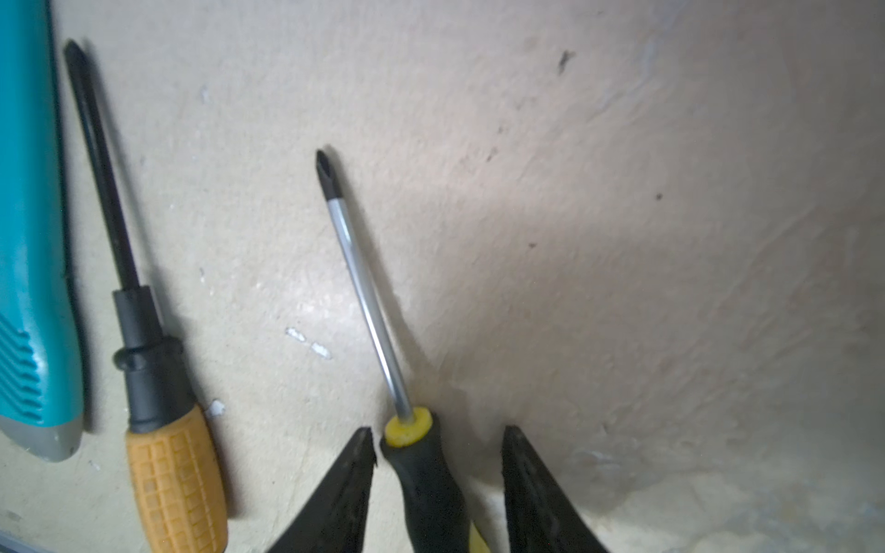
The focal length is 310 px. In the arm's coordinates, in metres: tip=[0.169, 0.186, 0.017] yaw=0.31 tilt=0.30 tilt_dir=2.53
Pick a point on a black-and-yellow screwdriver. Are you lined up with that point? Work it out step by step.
Black-and-yellow screwdriver: pixel (421, 478)
Spot straight below the gripper: (434, 451)
Error right in the picture ≈ -0.002 m
Error up in the picture ≈ -0.003 m
Picture right, in the arm's axes = (cos(yaw), sin(yaw)) = (cos(0.31), sin(0.31)) = (0.952, 0.305)
Picture up, in the arm's axes = (-sin(yaw), cos(yaw)) = (-0.305, 0.952)
Move = error right × picture right + error up × picture up = -0.002 × (0.952, 0.305) + (-0.003) × (-0.305, 0.952) = (-0.001, -0.003) m
Target = tip + move = (0.169, 0.186) + (-0.001, -0.003) = (0.168, 0.183) m
Length of the move = √((-0.001)² + (-0.003)²) = 0.003 m
Lined up (within 0.02 m)? 0.003 < 0.02, so yes
